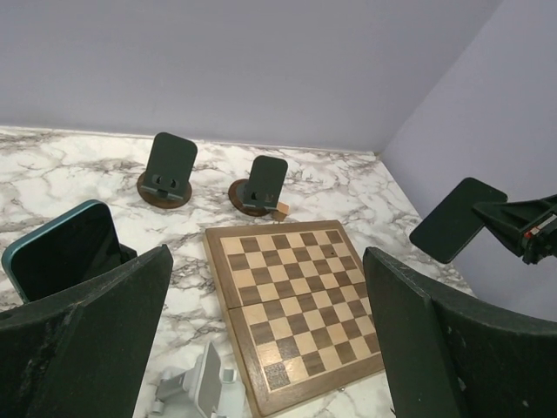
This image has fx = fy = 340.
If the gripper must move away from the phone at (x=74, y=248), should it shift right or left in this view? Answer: right
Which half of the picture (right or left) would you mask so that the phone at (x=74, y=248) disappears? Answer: left
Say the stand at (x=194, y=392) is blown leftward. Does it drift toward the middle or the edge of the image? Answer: the edge
